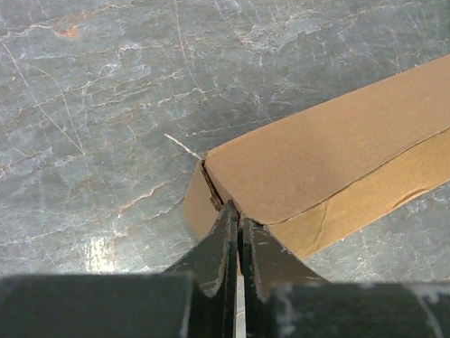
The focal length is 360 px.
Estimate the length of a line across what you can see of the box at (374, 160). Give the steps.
True span ≈ 6.0 cm
Edges: (346, 94), (395, 208)
Span in pixels = √((395 − 346)² + (208 − 94)²) = 124 px
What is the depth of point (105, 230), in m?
0.314
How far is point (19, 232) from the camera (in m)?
0.299
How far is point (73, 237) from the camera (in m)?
0.307
